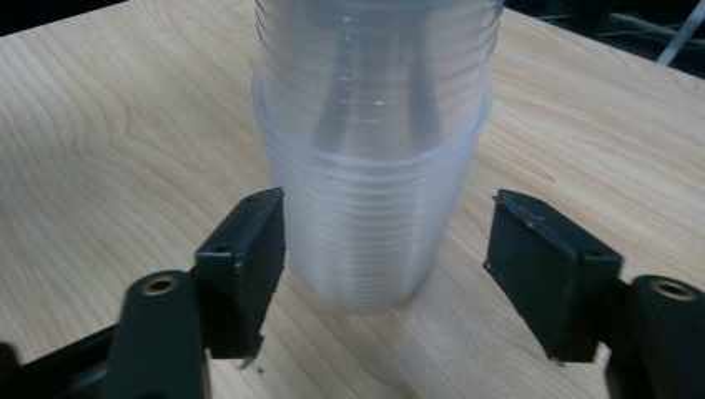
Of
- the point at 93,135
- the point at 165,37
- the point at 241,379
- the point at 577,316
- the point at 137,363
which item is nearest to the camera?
the point at 137,363

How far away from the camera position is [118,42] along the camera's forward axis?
306 millimetres

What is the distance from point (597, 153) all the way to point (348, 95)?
22.0 centimetres

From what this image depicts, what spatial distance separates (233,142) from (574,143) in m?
0.22

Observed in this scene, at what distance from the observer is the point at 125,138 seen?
0.757ft

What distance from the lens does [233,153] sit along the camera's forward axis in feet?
0.74

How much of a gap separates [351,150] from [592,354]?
0.224 ft

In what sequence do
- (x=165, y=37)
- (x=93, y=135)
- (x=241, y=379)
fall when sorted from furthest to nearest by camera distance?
(x=165, y=37) > (x=93, y=135) > (x=241, y=379)

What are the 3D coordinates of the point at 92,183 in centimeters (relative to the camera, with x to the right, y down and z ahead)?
(-15.0, -0.9, 20.7)

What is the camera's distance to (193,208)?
7.75 inches

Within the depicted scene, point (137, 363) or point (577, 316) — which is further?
point (577, 316)

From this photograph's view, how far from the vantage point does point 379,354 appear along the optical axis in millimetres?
151

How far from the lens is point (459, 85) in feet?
0.27

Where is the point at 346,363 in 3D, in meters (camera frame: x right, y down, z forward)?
(-0.002, 0.068, 0.148)

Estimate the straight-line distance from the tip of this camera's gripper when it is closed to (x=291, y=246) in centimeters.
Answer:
5.2

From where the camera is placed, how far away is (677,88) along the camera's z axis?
277mm

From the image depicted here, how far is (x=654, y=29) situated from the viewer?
140.9cm

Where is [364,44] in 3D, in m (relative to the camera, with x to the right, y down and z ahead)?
(0.003, -0.031, 0.071)

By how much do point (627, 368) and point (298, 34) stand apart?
0.09 m

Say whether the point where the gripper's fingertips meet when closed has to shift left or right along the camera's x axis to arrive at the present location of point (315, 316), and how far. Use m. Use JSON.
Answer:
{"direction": "left", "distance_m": 0.025}

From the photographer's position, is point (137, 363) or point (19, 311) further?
point (19, 311)

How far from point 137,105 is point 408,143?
0.24 metres

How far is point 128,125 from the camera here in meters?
0.24

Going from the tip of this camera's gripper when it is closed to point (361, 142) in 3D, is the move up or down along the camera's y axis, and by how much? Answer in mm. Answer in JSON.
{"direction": "up", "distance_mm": 20}

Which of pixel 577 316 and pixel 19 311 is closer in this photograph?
pixel 577 316

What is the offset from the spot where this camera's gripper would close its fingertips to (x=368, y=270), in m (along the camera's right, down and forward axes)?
(-0.003, 0.019, 0.017)

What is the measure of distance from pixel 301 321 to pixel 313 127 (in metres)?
0.10
